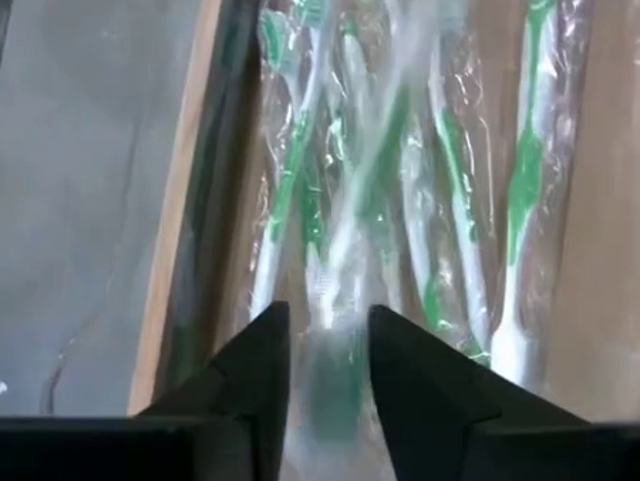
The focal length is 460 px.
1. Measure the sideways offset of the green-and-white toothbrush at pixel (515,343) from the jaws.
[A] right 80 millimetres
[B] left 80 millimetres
[A]
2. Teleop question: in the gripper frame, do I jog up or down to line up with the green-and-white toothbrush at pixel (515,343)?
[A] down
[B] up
[A]
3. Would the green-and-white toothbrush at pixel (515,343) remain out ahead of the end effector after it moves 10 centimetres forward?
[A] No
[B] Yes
[A]
